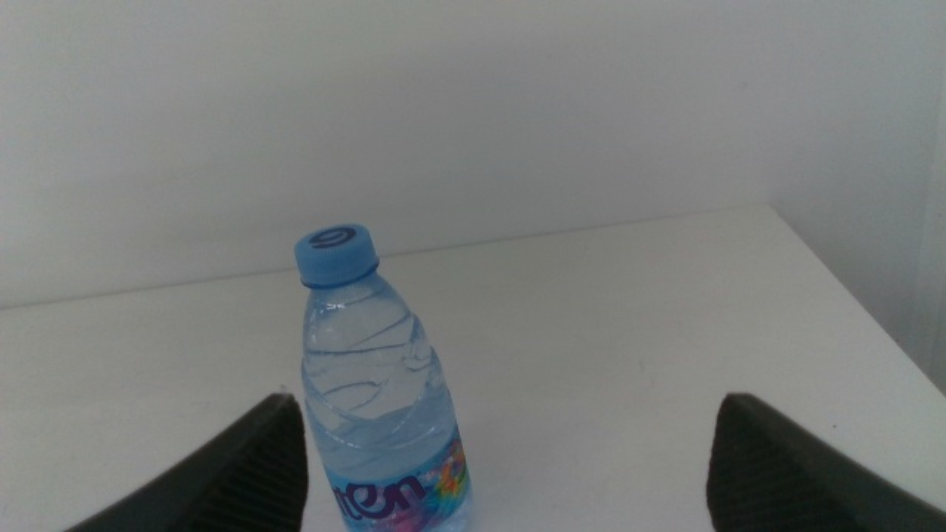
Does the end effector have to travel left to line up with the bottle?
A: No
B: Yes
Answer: B
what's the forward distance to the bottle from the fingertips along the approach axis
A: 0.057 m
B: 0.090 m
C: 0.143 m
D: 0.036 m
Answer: C
